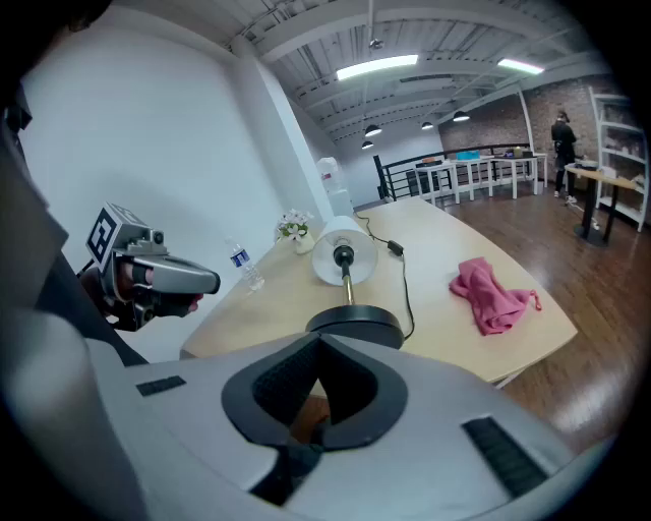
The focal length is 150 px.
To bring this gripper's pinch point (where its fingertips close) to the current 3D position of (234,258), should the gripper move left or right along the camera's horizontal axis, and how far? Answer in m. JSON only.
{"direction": "left", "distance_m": 0.307}

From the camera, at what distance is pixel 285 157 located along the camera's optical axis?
1.22 m

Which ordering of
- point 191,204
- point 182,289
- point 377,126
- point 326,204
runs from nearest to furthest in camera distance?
point 182,289
point 191,204
point 326,204
point 377,126

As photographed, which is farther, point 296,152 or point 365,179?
point 365,179

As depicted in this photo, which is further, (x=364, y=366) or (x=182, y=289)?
(x=182, y=289)

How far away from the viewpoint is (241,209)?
0.87m

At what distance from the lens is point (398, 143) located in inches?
172.78

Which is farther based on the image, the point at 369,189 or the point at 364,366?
the point at 369,189

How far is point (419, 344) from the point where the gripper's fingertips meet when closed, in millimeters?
208

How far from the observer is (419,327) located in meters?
0.23

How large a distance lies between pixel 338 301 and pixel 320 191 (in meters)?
1.53

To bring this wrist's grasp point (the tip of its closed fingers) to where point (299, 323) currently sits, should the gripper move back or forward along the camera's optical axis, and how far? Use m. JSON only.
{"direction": "forward", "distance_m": 0.243}

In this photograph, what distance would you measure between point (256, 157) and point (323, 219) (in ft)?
2.73

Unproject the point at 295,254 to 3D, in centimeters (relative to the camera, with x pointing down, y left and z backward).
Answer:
(-1.4, 12.8, -76.7)

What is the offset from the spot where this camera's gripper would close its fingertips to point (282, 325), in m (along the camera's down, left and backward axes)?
(0.117, 0.090, -0.256)

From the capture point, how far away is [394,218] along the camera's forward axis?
697 mm

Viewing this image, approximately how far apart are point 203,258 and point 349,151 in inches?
237.83

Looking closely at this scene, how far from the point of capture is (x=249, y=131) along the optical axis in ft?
3.40

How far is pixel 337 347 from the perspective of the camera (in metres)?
0.09

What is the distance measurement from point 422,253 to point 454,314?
0.22 meters

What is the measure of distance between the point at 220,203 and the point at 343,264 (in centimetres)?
77.8

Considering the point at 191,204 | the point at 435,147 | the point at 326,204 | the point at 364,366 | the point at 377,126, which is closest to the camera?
the point at 364,366

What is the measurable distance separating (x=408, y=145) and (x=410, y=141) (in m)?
0.15

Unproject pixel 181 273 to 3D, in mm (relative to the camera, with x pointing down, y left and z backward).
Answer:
(17, 150, -132)

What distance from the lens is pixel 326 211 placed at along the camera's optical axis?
1627mm

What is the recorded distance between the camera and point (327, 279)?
40.3 centimetres

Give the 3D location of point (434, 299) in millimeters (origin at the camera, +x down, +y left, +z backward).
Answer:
(83, -225, -257)
